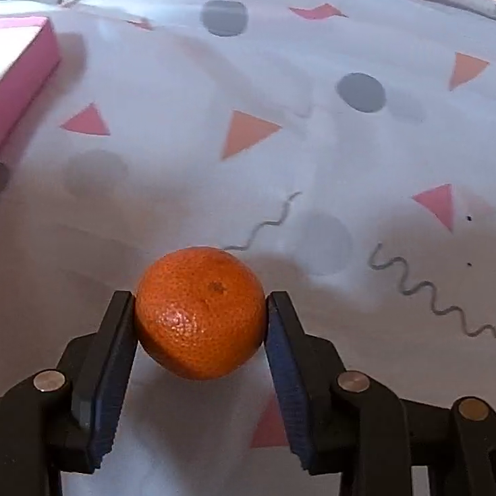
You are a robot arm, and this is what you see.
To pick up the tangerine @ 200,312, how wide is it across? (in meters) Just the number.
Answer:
0.036
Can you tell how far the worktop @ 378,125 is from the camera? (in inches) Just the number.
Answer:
8.4
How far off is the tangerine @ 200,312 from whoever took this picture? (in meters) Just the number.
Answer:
0.103
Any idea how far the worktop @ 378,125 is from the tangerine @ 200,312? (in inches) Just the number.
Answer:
6.4
